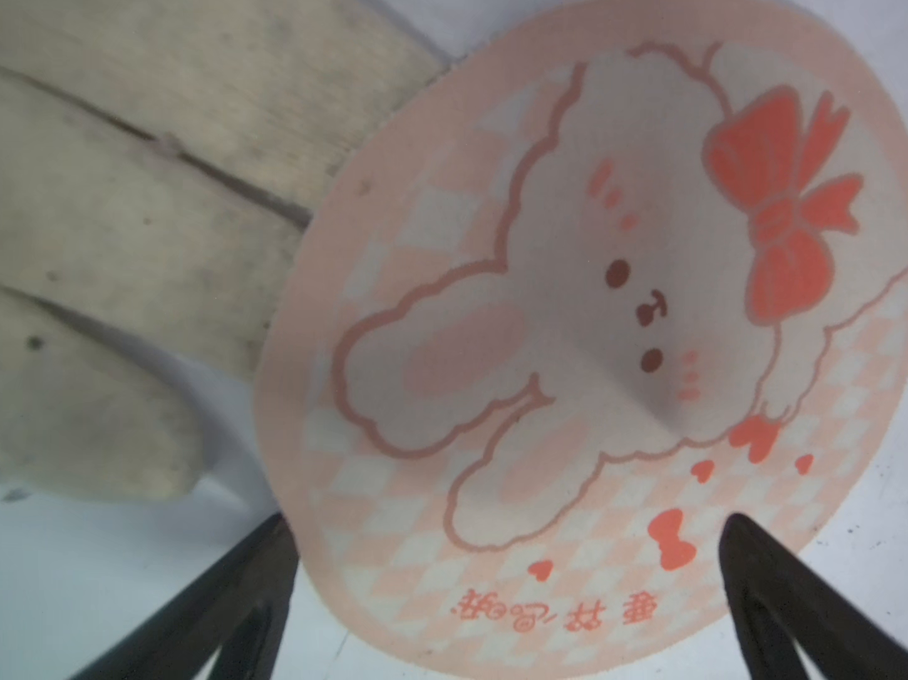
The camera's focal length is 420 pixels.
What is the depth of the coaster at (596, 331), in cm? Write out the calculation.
True size ≈ 16.5 cm
Edge pixels: (312, 580), (880, 86)
Size in the image = sqrt((880 - 312)^2 + (580 - 86)^2) = 753 px
Depth = focal length * true size / size in the image = 420 * 16.5 / 753 = 9.2 cm
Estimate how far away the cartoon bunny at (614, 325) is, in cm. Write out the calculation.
True size ≈ 12.3 cm
Edge pixels: (446, 523), (819, 87)
Size in the image = sqrt((819 - 446)^2 + (523 - 87)^2) = 574 px
Depth = focal length * true size / size in the image = 420 * 12.3 / 574 = 9.0 cm
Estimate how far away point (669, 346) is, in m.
0.10
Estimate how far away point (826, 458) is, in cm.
13.3
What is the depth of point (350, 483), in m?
0.09
